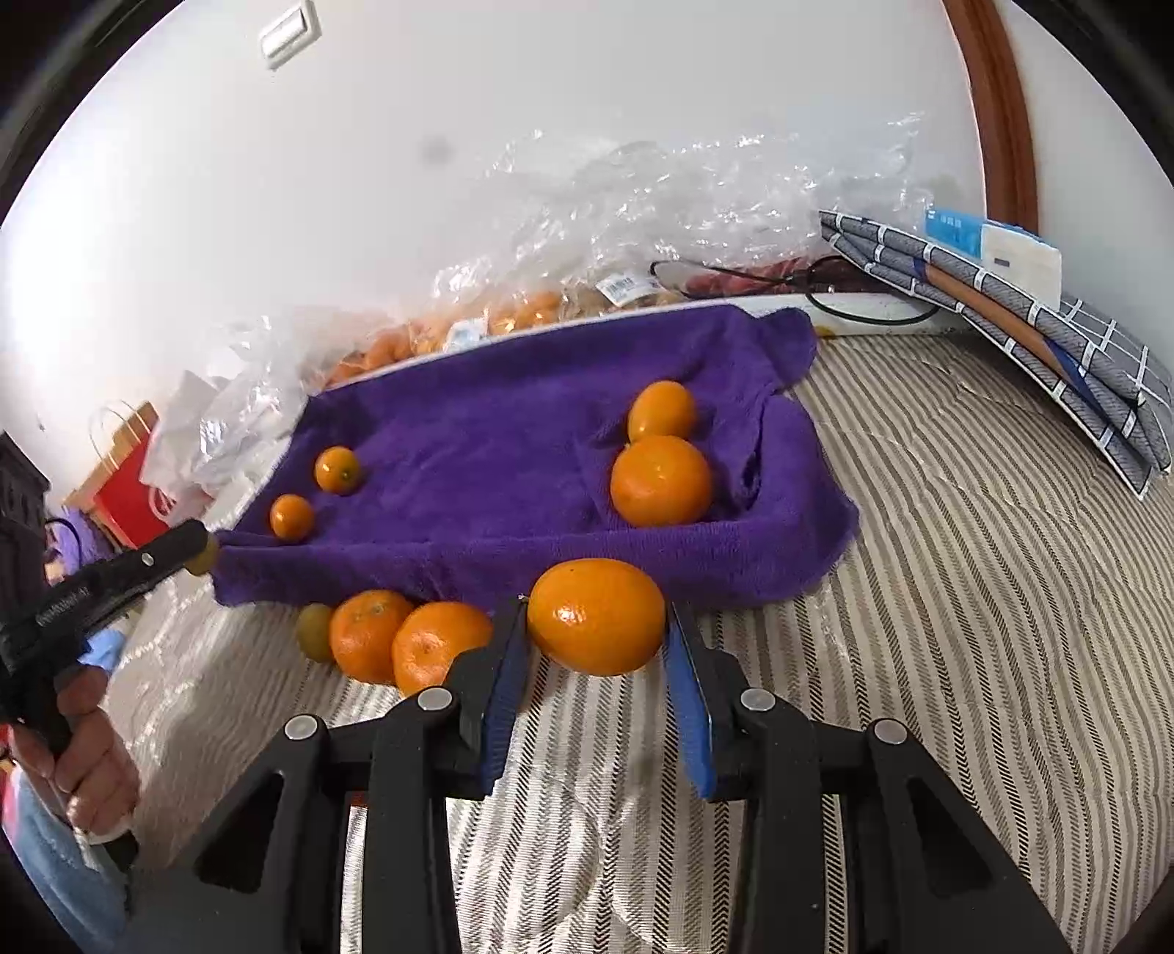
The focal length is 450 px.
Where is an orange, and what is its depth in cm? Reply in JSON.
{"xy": [593, 614], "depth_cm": 10.5}
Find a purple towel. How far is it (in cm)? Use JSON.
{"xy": [486, 452], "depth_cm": 26.8}
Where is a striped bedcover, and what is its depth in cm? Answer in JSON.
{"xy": [968, 472], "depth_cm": 16.6}
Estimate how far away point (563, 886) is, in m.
0.095
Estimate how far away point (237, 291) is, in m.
0.460
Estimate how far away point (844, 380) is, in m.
0.247
